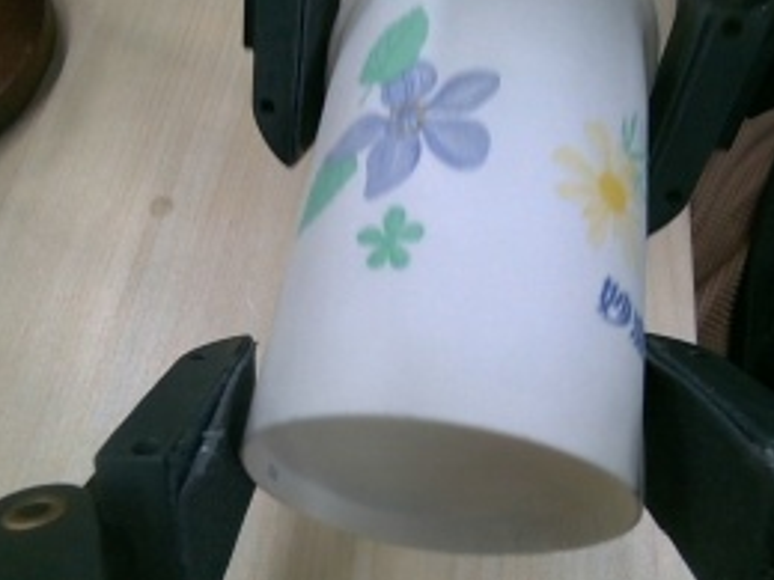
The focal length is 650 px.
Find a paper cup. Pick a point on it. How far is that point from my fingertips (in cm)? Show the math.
Where the fingertips would meet: pixel (436, 382), depth ≈ 11.4 cm
Paper cup: pixel (445, 432), depth ≈ 7.1 cm
Forward = object depth - fingertip depth = 7.1 - 11.4 = -4.3 cm
Right of the fingertips ≈ -0.3 cm
Down from the fingertips ≈ 0.3 cm
Distance = √(forward² + right² + down²) = √((-4.3)² + (-0.3)² + 0.3²) = 4.3 cm
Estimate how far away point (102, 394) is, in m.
0.151
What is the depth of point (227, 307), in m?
0.164
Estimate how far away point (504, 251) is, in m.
0.075
